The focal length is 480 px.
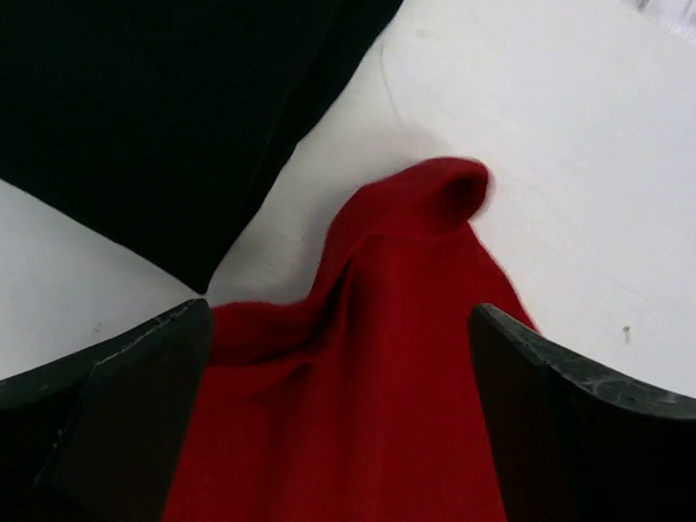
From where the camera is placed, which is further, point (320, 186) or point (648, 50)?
point (648, 50)

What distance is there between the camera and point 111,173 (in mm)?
189

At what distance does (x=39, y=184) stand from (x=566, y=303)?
257 mm

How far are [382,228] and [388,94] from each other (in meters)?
0.07

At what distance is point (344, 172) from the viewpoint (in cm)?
23.1

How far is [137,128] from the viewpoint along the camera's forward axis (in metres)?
0.19

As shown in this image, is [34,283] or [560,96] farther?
[560,96]

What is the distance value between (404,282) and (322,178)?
6.4cm

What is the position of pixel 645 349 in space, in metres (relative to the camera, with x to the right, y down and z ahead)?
(0.169, 0.050, 0.264)

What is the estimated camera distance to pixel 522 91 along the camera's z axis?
249 mm

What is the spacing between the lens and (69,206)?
19.4 centimetres

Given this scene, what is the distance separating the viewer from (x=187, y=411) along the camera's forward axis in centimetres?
13.4

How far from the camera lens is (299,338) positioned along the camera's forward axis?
0.715 feet

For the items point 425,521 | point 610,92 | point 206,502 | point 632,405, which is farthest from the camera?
point 610,92

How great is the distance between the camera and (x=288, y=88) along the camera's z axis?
7.72 inches

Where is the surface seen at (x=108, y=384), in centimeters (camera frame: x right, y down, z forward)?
(-4.6, 2.4, 9.2)

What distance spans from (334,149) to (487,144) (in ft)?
0.27

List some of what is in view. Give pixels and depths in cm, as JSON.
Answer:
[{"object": "red cloth", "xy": [376, 364], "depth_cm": 22.3}]
